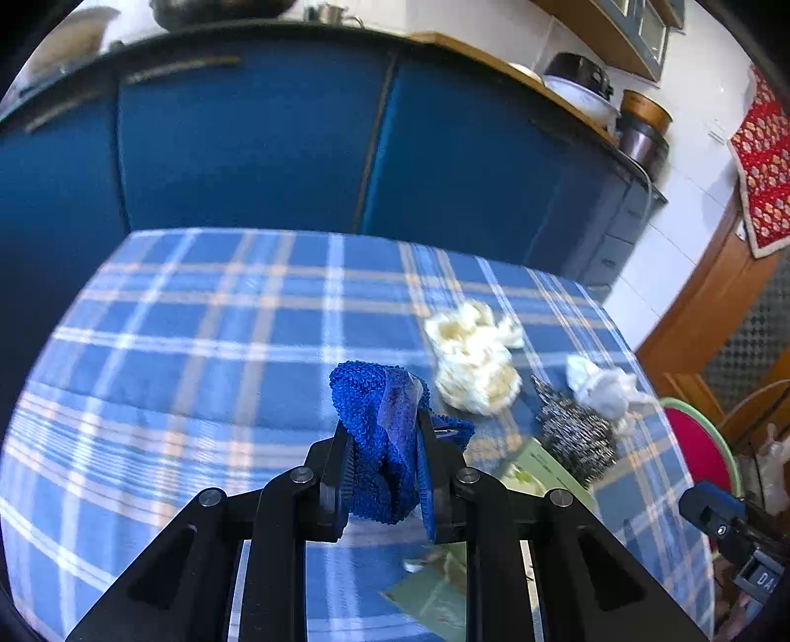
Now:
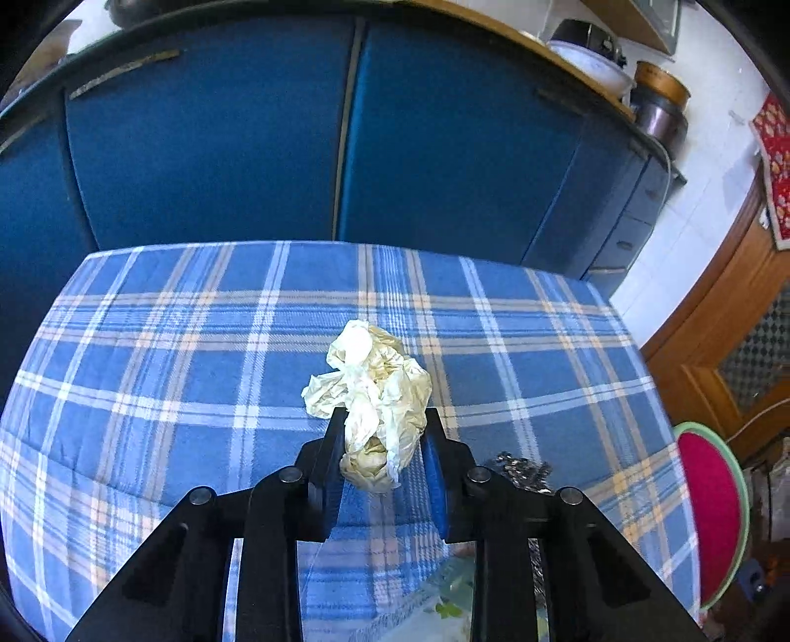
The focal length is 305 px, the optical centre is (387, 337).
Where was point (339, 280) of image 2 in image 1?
[388, 265]
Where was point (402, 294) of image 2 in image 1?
[438, 278]
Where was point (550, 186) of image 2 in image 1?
[541, 206]
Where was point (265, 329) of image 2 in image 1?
[338, 296]
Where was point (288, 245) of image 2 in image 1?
[340, 237]
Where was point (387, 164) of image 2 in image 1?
[405, 181]
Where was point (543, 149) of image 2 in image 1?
[536, 173]
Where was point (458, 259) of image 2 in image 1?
[475, 257]
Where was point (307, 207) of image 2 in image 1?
[334, 214]
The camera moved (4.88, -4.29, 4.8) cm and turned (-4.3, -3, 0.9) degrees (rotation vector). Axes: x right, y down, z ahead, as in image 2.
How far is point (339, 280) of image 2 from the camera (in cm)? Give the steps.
Same point in image 1: (388, 265)
Lens distortion: small
Corrected for the turn = (388, 265) rotated by (4.3, 3, -0.9) degrees = (403, 240)
Parallax in x = 403 - 339 = 64 px
Pixels from centre = 403 - 387 = 16 px
Depth = (focal length * move right - pixels from centre * move ahead) / parallax = (305 * 4.88 - 16 * 4.8) / 64 = (1488.4 - 76.8) / 64 = 1411.6 / 64 = 22.1 cm
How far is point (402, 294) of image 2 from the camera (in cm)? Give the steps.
Same point in image 1: (438, 278)
Lens distortion: small
Corrected for the turn = (438, 278) rotated by (4.3, 3, -0.9) degrees = (455, 252)
Parallax in x = 455 - 402 = 53 px
Pixels from centre = 455 - 387 = 68 px
Depth = (focal length * move right - pixels from centre * move ahead) / parallax = (305 * 4.88 - 68 * 4.8) / 53 = (1488.4 - 326.4) / 53 = 1162 / 53 = 21.9 cm
